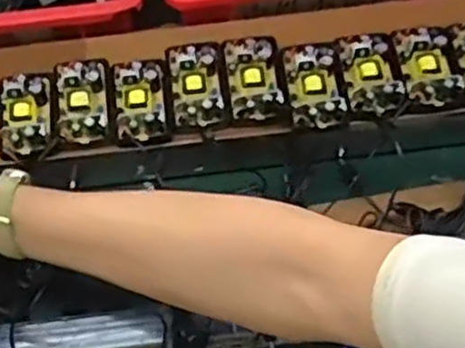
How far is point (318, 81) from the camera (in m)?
0.596
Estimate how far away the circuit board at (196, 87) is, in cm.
61.7
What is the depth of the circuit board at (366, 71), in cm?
60.9
